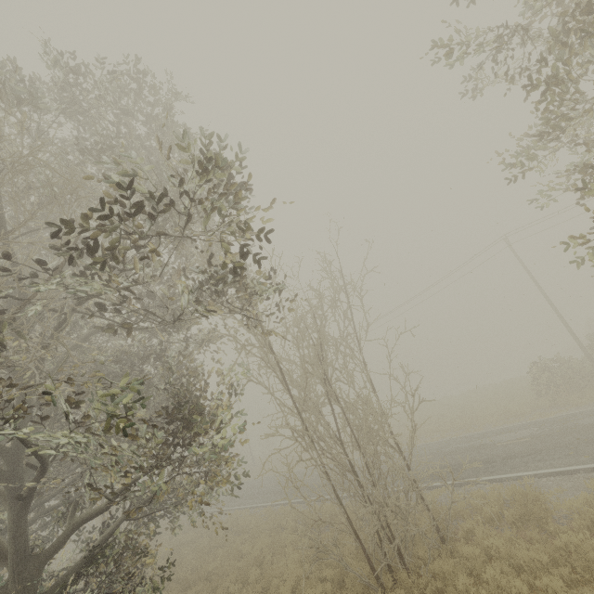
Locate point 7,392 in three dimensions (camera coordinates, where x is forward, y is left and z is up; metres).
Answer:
(4.38, 4.26, -1.40)

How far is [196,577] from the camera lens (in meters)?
12.9

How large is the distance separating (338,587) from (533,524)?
19.6 ft

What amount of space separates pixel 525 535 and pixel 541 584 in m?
2.69

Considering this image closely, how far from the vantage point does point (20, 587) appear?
6.18 metres

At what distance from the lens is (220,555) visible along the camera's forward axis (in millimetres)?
14891

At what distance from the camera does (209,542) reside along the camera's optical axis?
17.3m

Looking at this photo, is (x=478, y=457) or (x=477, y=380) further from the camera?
(x=477, y=380)

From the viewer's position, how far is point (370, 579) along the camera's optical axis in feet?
27.1

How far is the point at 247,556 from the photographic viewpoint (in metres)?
13.8

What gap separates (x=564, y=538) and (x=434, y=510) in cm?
426

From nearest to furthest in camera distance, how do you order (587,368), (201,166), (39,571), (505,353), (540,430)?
(201,166) → (39,571) → (540,430) → (587,368) → (505,353)

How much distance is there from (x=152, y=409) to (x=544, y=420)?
19.4 meters

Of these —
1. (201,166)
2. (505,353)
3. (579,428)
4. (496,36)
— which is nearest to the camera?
(201,166)

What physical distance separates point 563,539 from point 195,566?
15656 millimetres

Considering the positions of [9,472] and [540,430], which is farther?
[540,430]

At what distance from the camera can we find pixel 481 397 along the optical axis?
1128 inches

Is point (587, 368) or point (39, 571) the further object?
point (587, 368)

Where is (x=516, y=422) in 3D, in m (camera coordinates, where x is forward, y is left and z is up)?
(18.25, -13.49, -7.73)

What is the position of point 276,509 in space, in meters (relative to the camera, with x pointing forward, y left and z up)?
(19.67, 1.38, -14.05)

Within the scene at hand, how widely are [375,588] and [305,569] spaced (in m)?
3.76
